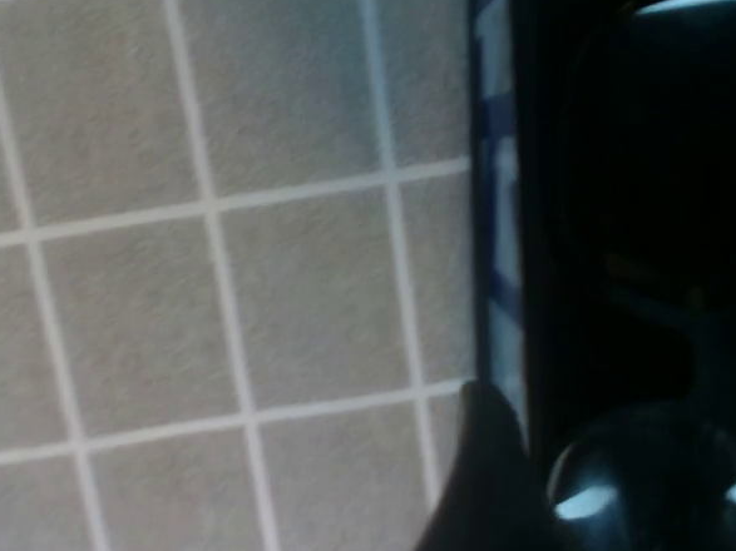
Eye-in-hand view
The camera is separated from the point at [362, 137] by 161 millimeters.
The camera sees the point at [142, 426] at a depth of 171 millimeters.
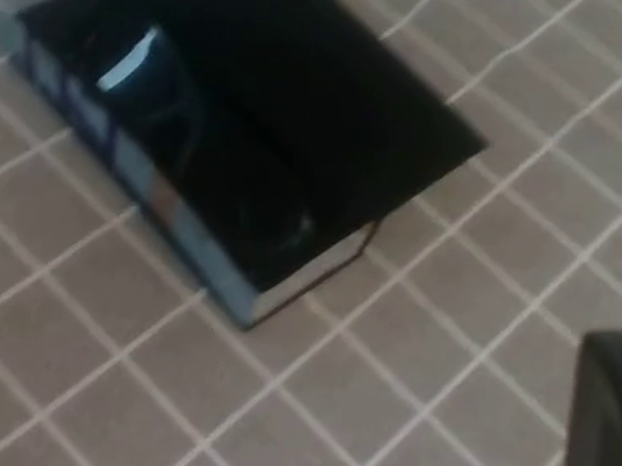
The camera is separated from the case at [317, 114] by 414 millimeters.
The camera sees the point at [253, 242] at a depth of 383 millimeters.
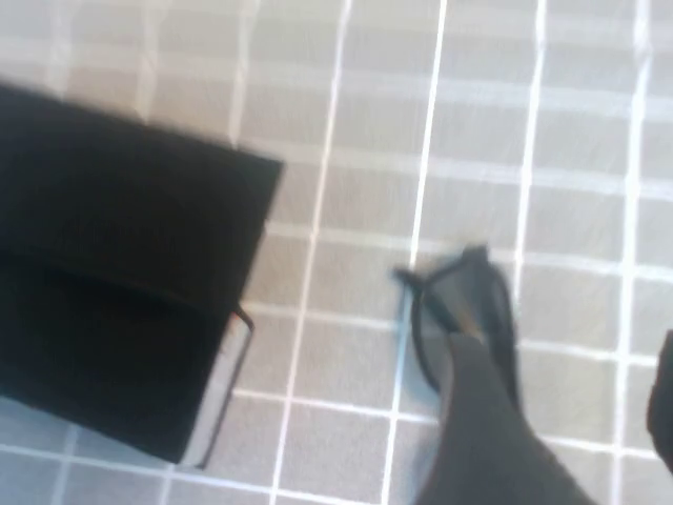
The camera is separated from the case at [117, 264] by 281 millimeters.
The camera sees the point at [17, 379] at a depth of 275 millimeters.
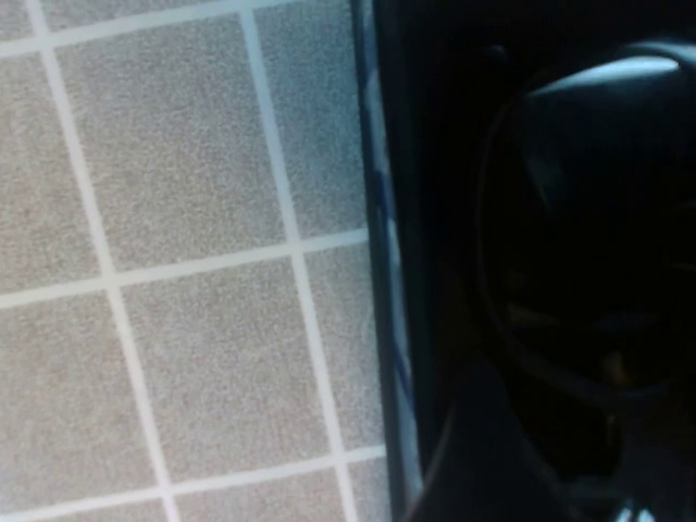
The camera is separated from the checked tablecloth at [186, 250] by 136 millimeters.
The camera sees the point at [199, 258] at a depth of 137 millimeters.
